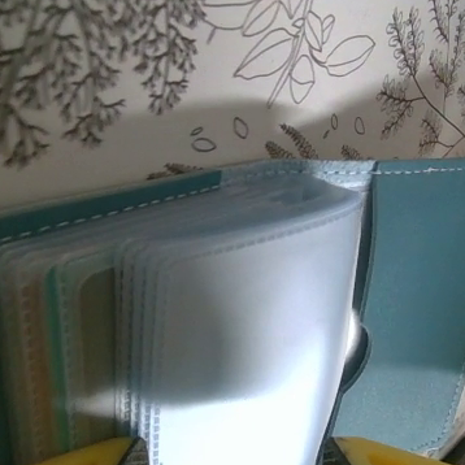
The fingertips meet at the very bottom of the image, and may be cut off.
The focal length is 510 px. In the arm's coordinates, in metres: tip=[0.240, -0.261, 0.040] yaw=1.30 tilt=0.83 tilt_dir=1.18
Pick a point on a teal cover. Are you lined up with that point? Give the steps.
Teal cover: at (444, 214)
Spot straight below the gripper: (197, 432)
Offset right in the image: about 0.089 m
Offset up in the image: about 0.019 m
Image right, in the arm's axes = (cos(yaw), sin(yaw)) = (cos(1.30), sin(1.30)) = (0.267, 0.964)
Image up, in the arm's axes = (-sin(yaw), cos(yaw)) = (-0.964, 0.267)
Move = offset right * image right + offset up * image up = 0.089 * (0.267, 0.964) + 0.019 * (-0.964, 0.267) = (0.005, 0.091) m
Goal = tip + move = (0.240, -0.261) + (0.005, 0.091) = (0.245, -0.170) m
Length of the move = sqrt(0.005^2 + 0.091^2) = 0.091 m
Lined up (within 0.02 m)? 0.091 >= 0.02, so no
